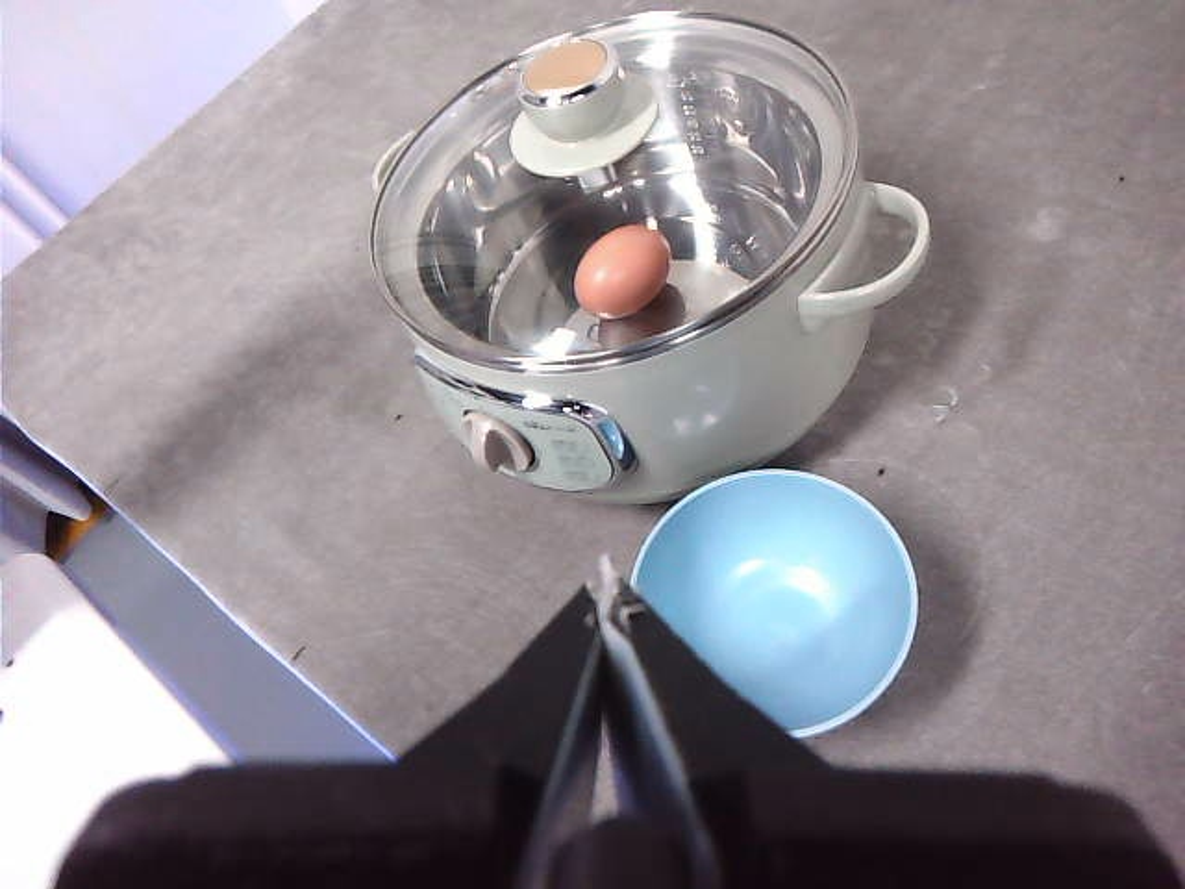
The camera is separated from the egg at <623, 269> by 44 centimeters.
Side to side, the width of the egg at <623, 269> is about 6 centimeters.
